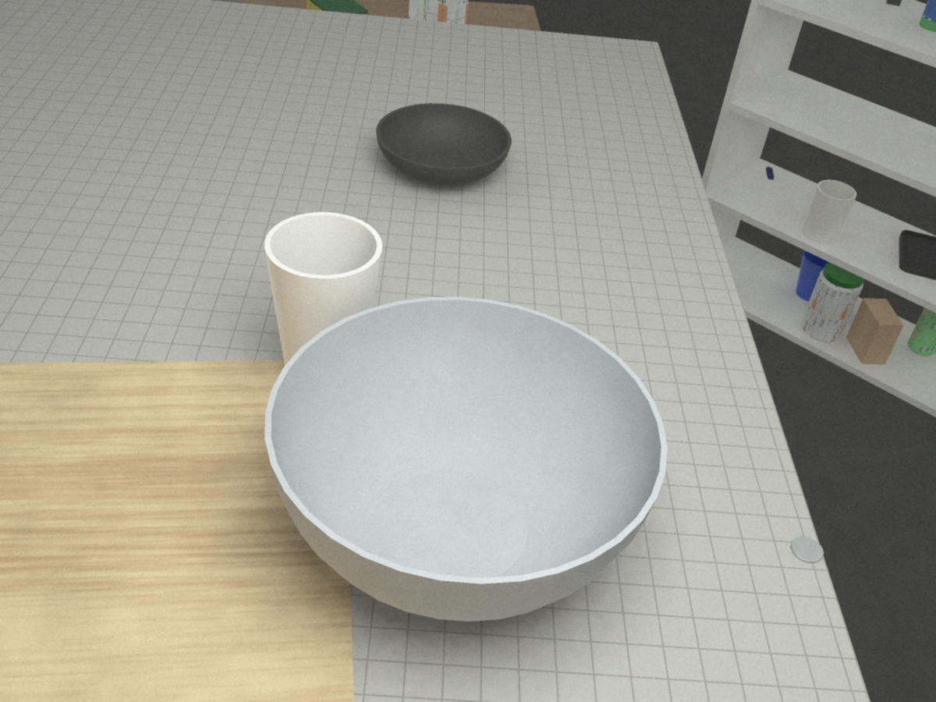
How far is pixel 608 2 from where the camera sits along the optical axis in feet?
10.617

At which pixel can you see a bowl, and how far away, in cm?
[443, 143], 86.9 cm

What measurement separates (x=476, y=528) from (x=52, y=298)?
1.115 ft

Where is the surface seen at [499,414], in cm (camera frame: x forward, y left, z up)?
(58.7, -1.9, -3.8)

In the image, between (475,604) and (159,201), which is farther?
(159,201)

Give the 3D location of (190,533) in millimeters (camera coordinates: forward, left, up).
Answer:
(530, 149, -98)

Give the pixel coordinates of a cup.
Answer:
(320, 255)

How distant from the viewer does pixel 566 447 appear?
0.567 meters

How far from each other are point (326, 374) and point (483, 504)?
11.5cm

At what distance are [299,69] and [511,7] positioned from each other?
0.902 meters

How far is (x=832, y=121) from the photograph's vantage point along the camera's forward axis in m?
1.775

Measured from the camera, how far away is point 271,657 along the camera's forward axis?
0.478 metres

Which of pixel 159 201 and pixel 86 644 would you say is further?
pixel 159 201

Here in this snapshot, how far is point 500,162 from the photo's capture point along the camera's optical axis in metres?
0.809

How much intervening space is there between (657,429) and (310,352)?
0.186 meters

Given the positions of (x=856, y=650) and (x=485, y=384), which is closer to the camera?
(x=485, y=384)

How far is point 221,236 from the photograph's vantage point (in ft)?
2.435

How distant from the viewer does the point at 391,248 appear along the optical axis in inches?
29.55

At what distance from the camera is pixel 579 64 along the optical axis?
1.038 metres
